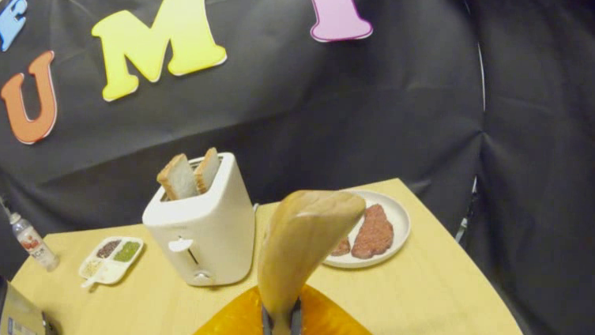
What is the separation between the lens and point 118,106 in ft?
1.77

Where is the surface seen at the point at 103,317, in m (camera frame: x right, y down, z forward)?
(-0.334, 0.293, 0.266)

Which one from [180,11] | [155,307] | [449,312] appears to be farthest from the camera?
[180,11]

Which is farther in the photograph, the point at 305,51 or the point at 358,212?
the point at 305,51

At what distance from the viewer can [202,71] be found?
1.826ft

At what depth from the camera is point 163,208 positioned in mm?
311

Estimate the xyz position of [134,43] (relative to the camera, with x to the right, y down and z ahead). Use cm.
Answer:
(-42.0, -39.3, 49.5)

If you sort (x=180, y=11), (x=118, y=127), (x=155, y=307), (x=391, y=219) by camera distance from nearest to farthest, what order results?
(x=155, y=307) < (x=391, y=219) < (x=180, y=11) < (x=118, y=127)

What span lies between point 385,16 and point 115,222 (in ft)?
3.48

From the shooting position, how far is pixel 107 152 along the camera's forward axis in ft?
1.84

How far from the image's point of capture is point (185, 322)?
0.28 metres

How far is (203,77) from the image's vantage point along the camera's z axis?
561 millimetres

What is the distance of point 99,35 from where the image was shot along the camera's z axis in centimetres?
45.2

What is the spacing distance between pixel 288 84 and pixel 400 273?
51.8 centimetres

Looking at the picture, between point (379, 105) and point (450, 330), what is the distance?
23.64 inches

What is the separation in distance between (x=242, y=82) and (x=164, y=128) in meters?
0.24

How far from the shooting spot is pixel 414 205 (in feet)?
1.51

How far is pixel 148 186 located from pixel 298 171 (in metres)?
0.42

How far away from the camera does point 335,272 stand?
0.34m

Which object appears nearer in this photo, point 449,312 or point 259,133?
point 449,312

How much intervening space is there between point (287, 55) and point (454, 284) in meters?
0.62

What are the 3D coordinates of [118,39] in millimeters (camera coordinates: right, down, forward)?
(-476, -419, 477)

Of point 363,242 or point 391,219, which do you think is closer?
point 363,242
